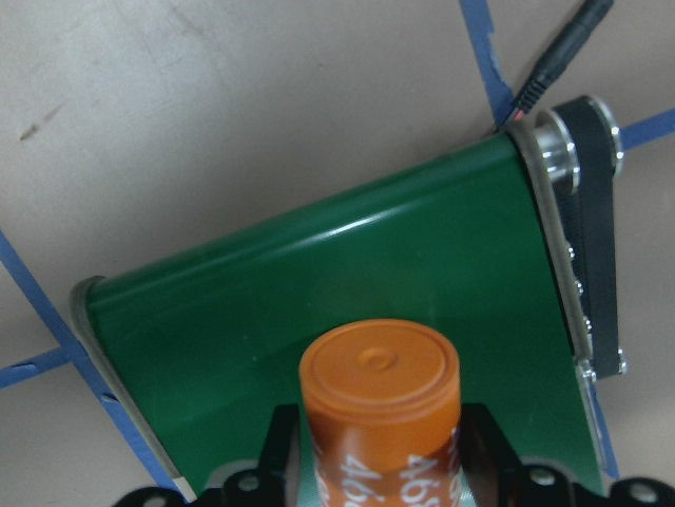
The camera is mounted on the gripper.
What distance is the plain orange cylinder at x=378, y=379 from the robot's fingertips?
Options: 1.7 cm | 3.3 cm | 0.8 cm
3.3 cm
